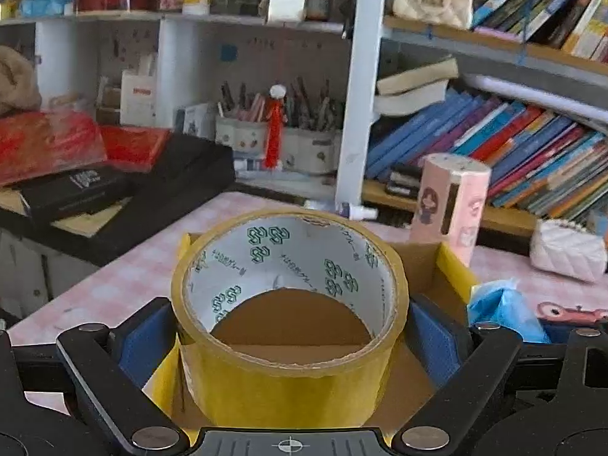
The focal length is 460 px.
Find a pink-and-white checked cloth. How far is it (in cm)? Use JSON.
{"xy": [137, 277], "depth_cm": 50.8}
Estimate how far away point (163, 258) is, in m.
0.557
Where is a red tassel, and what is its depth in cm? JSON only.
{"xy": [275, 115], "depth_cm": 74.7}
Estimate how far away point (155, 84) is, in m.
0.913
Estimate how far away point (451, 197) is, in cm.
49.5
